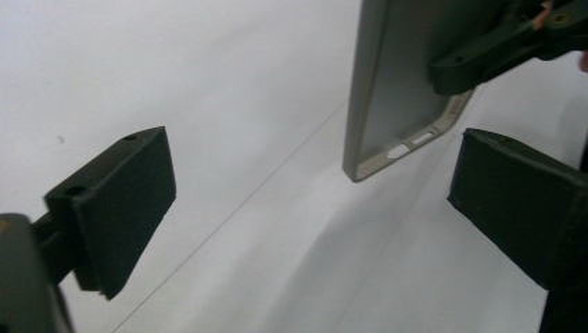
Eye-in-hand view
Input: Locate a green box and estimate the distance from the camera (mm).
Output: I don't see any green box in this image.
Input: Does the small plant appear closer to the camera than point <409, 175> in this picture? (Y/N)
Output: This photo doesn't show any small plant.
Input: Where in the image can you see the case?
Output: <402, 89>
